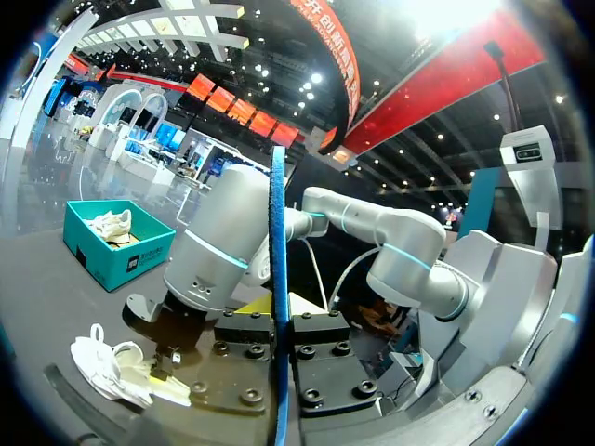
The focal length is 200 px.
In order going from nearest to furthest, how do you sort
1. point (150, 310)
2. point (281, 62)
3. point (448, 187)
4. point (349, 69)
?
point (150, 310) → point (349, 69) → point (281, 62) → point (448, 187)

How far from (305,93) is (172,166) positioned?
4.808 m

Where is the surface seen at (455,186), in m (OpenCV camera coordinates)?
(5.814, -1.236, 5.020)

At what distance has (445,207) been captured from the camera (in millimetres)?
5945

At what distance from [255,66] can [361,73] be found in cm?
331.7

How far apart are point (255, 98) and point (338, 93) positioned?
3.786 meters

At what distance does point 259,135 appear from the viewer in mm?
6741

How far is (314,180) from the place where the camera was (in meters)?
2.274

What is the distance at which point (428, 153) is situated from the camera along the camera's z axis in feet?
15.970

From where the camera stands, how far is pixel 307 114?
6263 millimetres

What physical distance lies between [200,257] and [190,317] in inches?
3.39

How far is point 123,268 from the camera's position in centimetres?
39.7

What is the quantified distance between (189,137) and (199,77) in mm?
2535

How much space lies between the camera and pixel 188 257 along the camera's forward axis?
0.200m

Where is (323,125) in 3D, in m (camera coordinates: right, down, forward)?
(1.205, -3.450, 6.453)

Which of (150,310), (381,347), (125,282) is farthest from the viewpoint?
(381,347)

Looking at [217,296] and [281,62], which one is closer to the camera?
[217,296]

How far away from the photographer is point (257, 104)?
6.463 meters

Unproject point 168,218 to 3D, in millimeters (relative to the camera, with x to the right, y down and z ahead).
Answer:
(-2333, -51, 3300)

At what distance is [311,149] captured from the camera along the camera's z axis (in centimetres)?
687.3

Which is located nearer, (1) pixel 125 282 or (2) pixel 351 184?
(1) pixel 125 282

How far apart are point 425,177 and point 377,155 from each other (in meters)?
2.010

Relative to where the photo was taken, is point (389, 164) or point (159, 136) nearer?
point (159, 136)
